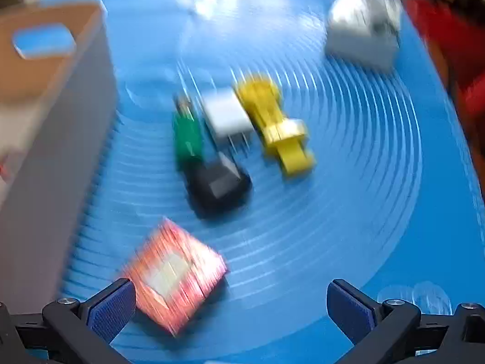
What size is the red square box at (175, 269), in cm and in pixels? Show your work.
Physical size ≈ 6.2 cm
Edge pixels: (142, 312), (199, 240)
Size in the image = √((199 − 142)² + (312 − 240)²) = 92 px
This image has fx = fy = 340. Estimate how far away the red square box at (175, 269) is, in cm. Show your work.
Distance from the camera = focal length × physical size ÷ size in the image = 340 × 6.2 ÷ 92 = 22.9 cm
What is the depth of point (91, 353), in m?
0.066
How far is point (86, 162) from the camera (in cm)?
27.1
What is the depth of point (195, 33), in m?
0.418
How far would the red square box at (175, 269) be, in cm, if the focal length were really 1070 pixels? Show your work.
Distance from the camera = focal length × physical size ÷ size in the image = 1070 × 6.2 ÷ 92 = 72.1 cm
